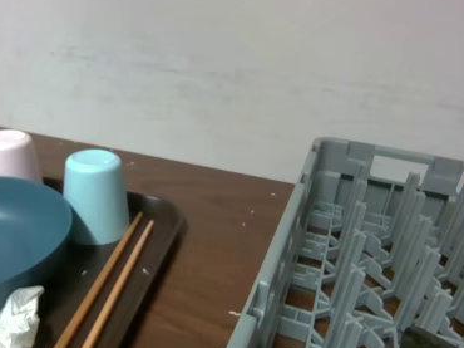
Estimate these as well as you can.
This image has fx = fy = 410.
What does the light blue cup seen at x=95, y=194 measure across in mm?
60

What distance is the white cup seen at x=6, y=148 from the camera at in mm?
439

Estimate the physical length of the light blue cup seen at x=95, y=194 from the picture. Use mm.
100

